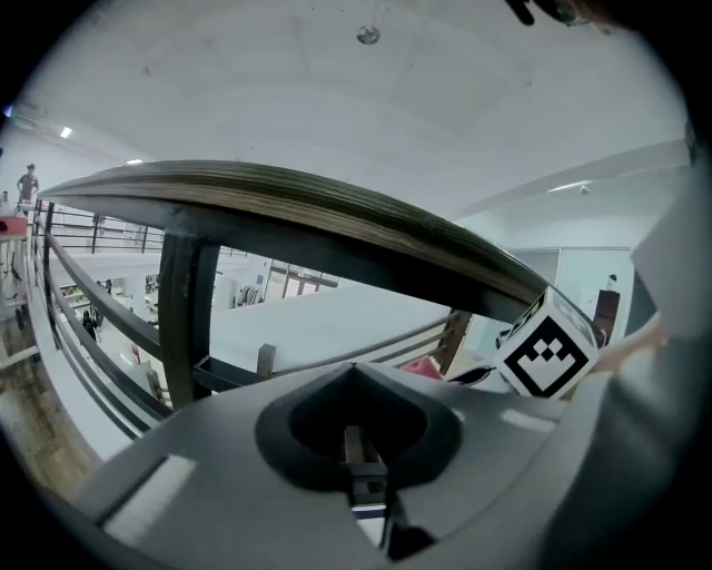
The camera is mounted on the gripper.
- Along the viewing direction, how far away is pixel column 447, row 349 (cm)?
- Around 161.4 cm.
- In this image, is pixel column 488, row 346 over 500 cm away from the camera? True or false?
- false
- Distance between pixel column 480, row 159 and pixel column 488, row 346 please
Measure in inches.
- ~122.9 in
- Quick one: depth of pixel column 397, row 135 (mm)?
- 2214 mm from the camera.
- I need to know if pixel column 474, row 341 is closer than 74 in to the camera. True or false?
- false
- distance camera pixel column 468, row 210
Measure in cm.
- Roughly 177.3 cm from the viewpoint.
